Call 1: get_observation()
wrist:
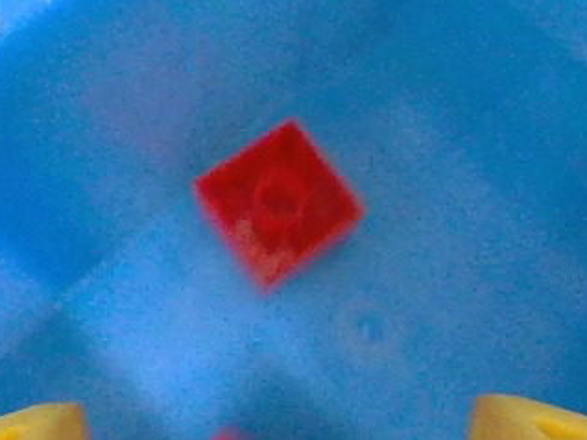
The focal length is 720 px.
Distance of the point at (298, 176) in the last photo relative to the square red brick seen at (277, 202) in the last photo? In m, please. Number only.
0.008
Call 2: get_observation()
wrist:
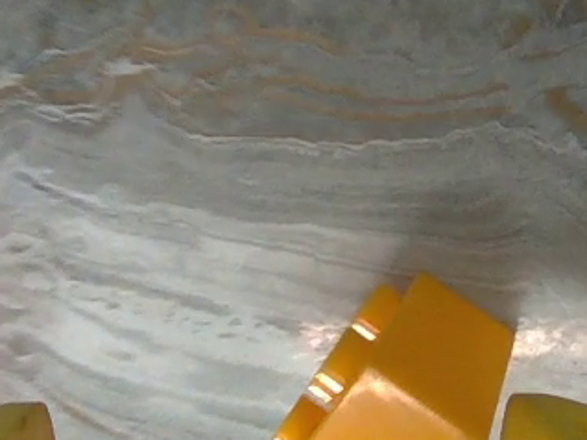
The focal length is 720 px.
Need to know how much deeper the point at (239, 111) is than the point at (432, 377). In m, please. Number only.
0.026
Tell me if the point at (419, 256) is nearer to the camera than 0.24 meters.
yes
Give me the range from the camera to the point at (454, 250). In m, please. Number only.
0.123
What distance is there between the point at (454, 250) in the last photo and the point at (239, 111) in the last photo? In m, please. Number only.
0.045
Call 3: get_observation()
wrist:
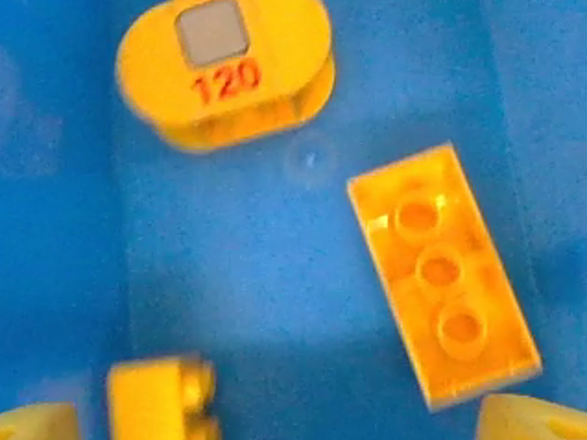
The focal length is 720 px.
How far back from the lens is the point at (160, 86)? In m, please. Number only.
0.204
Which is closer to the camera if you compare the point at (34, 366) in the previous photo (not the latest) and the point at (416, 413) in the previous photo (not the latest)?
point at (416, 413) in the previous photo (not the latest)
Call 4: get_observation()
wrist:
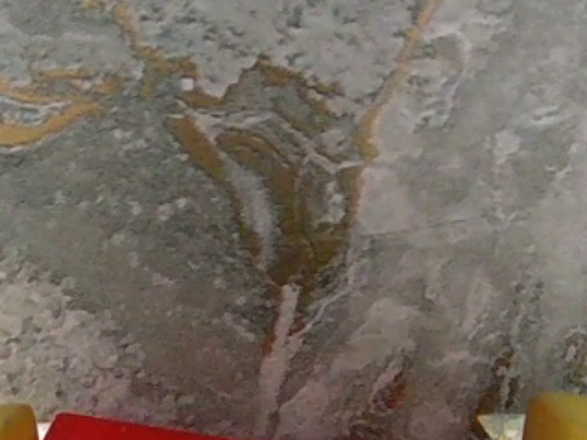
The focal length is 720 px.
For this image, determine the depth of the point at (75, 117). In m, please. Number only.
0.091
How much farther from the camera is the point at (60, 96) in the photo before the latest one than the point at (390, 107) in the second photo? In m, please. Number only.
0.077
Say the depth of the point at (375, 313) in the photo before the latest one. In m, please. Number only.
0.223
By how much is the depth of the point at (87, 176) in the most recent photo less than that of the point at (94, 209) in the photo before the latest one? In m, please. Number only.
0.119
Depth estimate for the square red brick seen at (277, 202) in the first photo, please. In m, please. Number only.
0.184
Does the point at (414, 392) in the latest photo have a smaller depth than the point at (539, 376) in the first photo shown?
yes
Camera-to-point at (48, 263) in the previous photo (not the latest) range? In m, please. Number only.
0.176
